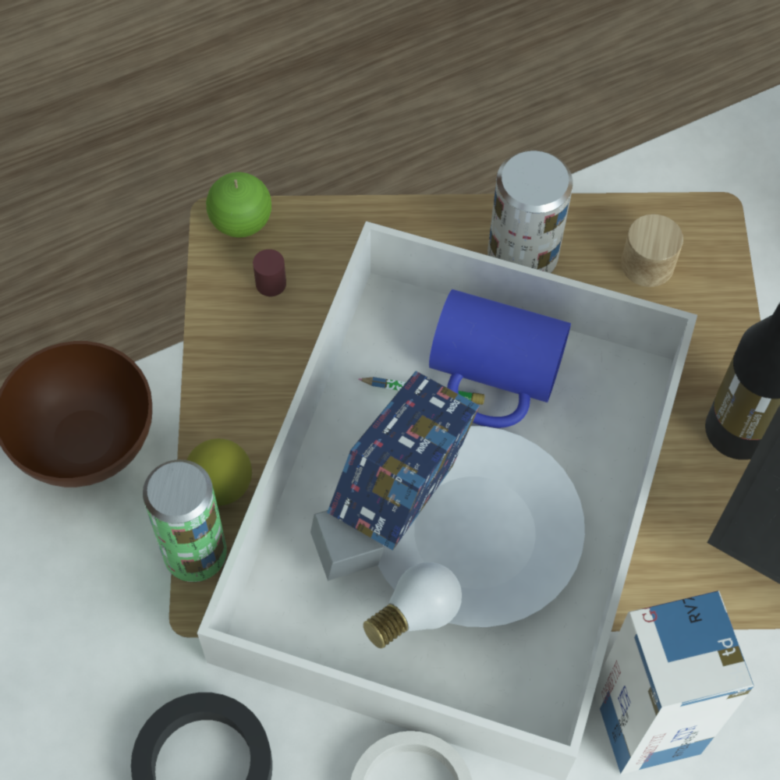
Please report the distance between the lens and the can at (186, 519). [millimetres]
1119
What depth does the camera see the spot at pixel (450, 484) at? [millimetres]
1270
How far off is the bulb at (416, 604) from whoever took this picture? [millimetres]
1151
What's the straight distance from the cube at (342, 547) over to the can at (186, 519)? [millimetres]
131
